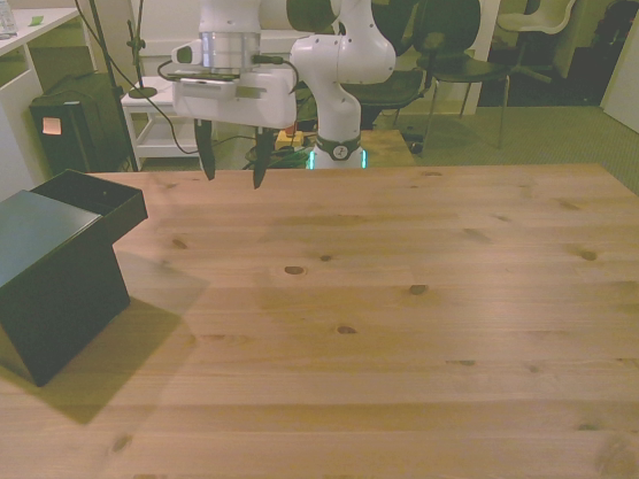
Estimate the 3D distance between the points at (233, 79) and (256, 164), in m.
0.125
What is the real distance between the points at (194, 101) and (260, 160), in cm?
13.4
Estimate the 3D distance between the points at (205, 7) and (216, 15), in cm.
2.1
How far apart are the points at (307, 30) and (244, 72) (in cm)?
11.6
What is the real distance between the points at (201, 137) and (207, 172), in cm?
5.7
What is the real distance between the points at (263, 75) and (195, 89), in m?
0.121
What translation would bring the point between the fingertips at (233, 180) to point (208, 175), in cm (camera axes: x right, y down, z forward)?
-4.1, -1.0, 0.7
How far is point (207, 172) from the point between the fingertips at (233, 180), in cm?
4.5
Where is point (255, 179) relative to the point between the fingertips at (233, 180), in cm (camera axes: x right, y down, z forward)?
3.6, 0.0, -3.5
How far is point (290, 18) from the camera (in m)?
0.633
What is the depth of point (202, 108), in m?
0.668
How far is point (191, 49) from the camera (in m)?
0.626
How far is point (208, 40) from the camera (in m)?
0.597
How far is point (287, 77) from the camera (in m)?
0.601
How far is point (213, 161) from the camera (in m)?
0.717
